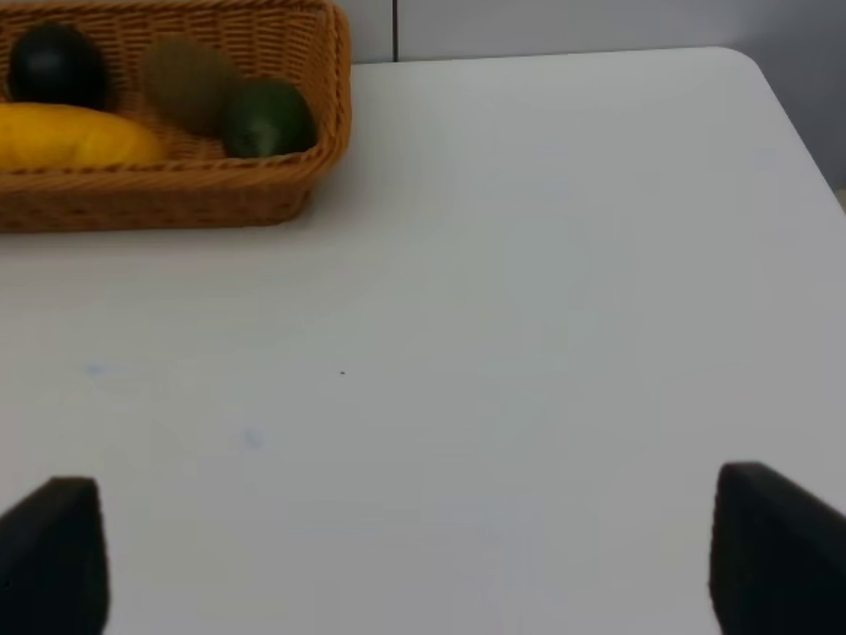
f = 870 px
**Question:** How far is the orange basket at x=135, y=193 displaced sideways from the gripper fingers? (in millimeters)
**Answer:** 137 left

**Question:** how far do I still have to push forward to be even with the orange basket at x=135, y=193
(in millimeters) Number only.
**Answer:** 362

